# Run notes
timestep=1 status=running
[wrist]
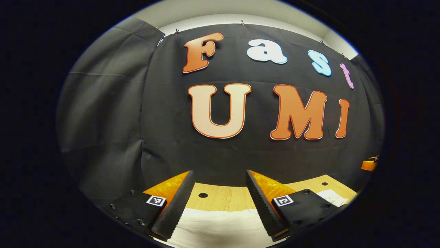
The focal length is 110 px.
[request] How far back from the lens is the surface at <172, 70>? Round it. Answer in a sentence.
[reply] The estimated depth of the surface at <172, 70> from the camera is 63 centimeters.
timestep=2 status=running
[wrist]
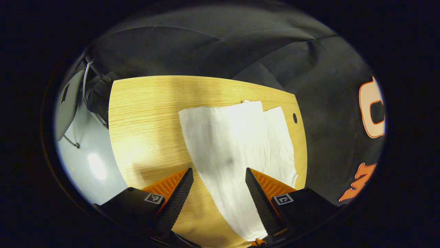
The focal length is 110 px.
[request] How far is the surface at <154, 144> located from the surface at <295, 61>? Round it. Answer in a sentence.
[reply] The segment joining the surface at <154, 144> and the surface at <295, 61> has a length of 66 centimeters.
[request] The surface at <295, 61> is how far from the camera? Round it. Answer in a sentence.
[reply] From the lens, the surface at <295, 61> is about 36 centimeters away.
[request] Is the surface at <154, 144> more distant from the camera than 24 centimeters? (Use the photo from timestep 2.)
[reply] No
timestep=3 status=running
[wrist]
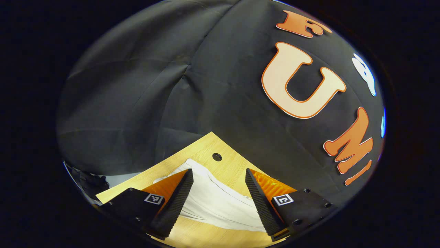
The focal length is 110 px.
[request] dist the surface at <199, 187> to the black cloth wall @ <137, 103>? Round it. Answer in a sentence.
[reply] The actual distance between the surface at <199, 187> and the black cloth wall @ <137, 103> is close to 52 centimeters.
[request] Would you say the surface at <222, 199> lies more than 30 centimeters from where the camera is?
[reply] Yes
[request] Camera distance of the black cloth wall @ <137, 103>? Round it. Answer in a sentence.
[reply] From the look of it, the black cloth wall @ <137, 103> is 40 centimeters from the camera.
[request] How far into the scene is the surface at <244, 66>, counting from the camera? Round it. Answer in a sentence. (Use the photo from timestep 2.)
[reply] The surface at <244, 66> sits 50 centimeters from the camera.
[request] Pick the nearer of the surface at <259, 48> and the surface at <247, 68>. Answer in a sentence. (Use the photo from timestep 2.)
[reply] Of the surface at <259, 48> and the surface at <247, 68>, the lower depth value goes to the surface at <259, 48>.
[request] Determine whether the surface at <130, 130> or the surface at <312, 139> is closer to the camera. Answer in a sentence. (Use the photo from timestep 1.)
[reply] Comparing the surface at <130, 130> and the surface at <312, 139>, the smaller distance from the camera belongs to the surface at <312, 139>.
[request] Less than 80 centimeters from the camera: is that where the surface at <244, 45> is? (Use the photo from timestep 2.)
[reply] Yes
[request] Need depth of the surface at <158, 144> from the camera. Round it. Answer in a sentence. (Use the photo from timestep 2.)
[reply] From the lens, the surface at <158, 144> is about 15 centimeters away.
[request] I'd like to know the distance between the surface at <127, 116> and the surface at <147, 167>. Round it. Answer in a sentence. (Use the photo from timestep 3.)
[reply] From the surface at <127, 116> to the surface at <147, 167> it is 58 centimeters.
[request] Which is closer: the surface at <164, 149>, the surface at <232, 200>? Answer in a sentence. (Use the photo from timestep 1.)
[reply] When the surface at <164, 149> and the surface at <232, 200> are compared by distance to the camera, the closer is the surface at <232, 200>.
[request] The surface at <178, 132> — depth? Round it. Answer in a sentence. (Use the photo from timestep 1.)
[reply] The surface at <178, 132> is at a depth of 65 centimeters.
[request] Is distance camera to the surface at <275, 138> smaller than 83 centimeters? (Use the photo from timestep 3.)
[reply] Yes
